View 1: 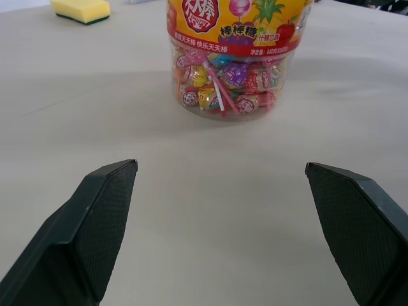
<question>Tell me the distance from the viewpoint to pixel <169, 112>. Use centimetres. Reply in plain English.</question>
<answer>It's 28.5 cm away.</answer>
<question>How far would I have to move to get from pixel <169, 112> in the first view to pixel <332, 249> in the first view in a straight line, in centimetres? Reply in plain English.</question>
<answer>Close to 23.3 cm.</answer>
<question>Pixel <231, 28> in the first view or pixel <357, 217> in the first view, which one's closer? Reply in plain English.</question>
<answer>The nearer one is pixel <357, 217> in the first view.</answer>
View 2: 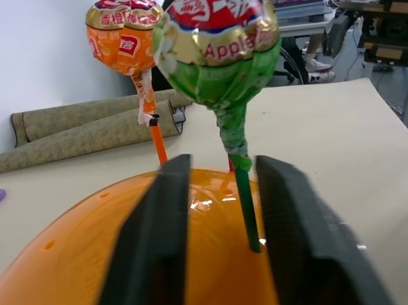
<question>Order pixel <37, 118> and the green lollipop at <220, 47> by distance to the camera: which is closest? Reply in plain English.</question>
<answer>I'd say the green lollipop at <220, 47>.</answer>
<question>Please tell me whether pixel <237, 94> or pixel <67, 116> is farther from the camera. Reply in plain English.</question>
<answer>Pixel <67, 116> is the farther one.</answer>
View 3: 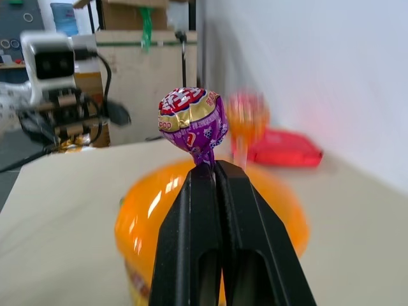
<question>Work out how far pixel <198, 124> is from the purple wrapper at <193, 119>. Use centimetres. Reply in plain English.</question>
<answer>Around 0.3 cm, point to point.</answer>
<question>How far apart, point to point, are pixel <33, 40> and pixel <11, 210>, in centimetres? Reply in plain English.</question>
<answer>The distance is about 35.3 cm.</answer>
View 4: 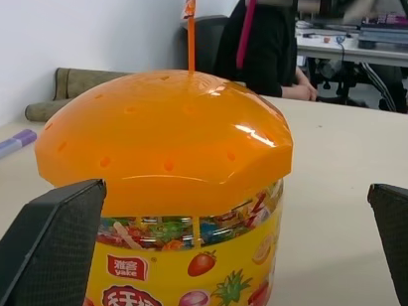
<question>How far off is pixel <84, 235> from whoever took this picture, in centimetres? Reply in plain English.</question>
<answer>8.7 cm, roughly.</answer>
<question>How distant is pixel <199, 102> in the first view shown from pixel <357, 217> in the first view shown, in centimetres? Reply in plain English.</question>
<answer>About 20.6 cm.</answer>
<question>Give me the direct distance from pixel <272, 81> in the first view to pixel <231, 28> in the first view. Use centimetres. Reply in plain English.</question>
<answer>I'd say 6.3 cm.</answer>
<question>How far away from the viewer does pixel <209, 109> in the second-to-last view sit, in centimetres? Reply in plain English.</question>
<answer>It's 10.0 cm away.</answer>
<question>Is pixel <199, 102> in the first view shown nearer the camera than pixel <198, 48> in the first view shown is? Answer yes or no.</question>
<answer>No</answer>
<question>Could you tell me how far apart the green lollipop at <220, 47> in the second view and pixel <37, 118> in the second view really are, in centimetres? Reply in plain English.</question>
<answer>My estimate is 71.1 cm.</answer>
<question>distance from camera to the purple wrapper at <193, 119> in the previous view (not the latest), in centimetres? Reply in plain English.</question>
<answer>Somewhere near 9.7 cm.</answer>
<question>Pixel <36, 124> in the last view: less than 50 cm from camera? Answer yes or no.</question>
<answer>No</answer>
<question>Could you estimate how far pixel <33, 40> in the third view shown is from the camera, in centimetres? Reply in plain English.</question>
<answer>That's 25.0 cm.</answer>
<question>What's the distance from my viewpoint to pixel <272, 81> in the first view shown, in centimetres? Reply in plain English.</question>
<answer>Roughly 22.8 cm.</answer>
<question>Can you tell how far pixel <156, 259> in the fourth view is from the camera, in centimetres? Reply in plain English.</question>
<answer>17.7 cm from the camera.</answer>
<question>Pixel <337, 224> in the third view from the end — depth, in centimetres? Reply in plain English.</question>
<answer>The depth is 6.5 cm.</answer>
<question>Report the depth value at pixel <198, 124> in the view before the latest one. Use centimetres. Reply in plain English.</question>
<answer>It's roughly 9.8 cm from the lens.</answer>
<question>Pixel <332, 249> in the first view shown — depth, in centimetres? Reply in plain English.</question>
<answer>I'd say 8.2 cm.</answer>
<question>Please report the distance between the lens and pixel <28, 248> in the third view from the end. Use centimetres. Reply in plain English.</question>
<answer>Maybe 12.7 cm.</answer>
